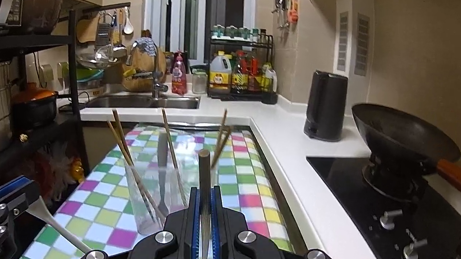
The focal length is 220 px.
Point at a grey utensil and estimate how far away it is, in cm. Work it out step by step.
Position in the image: (163, 140)
Endpoints: (162, 132), (162, 214)
Span in the image = 214 - 132 = 82 px
Actual span ≈ 14.1 cm
Depth = focal length × actual span / span in the image = 220 × 14.1 / 82 = 37.8 cm
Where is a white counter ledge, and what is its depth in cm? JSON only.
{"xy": [326, 227], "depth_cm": 33.3}
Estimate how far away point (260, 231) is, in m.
0.398
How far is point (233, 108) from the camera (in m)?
1.108
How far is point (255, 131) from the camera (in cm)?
84.8
